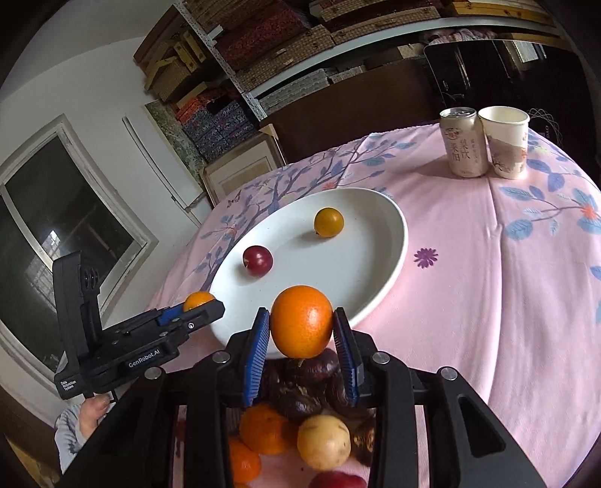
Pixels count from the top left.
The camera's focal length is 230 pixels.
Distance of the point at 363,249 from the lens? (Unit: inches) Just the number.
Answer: 10.0
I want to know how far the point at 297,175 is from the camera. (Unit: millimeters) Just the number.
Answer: 521
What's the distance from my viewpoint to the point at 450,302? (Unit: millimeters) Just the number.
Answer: 164
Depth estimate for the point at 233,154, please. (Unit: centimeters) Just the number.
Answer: 126.1
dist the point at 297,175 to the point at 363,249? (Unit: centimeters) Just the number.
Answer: 33.4
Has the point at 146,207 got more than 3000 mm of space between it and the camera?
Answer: no
